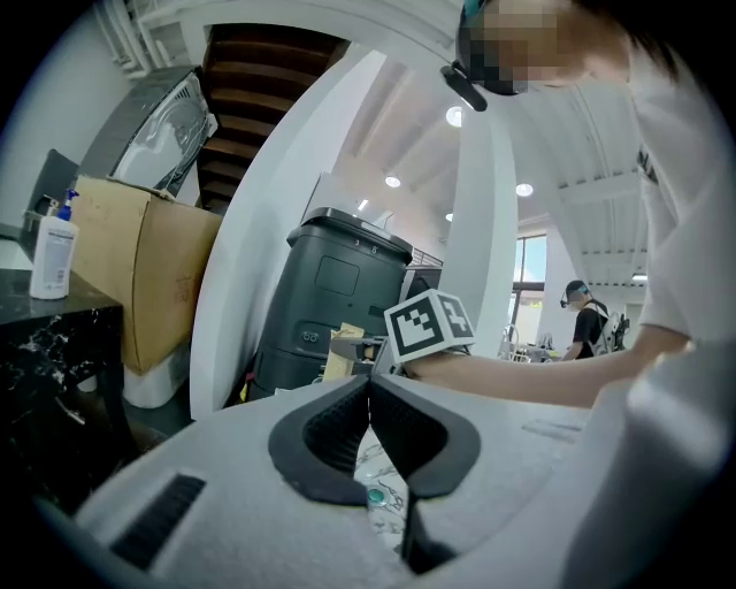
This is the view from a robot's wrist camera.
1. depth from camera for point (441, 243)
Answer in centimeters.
The depth is 638.0 cm.
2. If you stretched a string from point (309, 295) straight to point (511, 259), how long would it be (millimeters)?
Roughly 817 mm in a straight line.
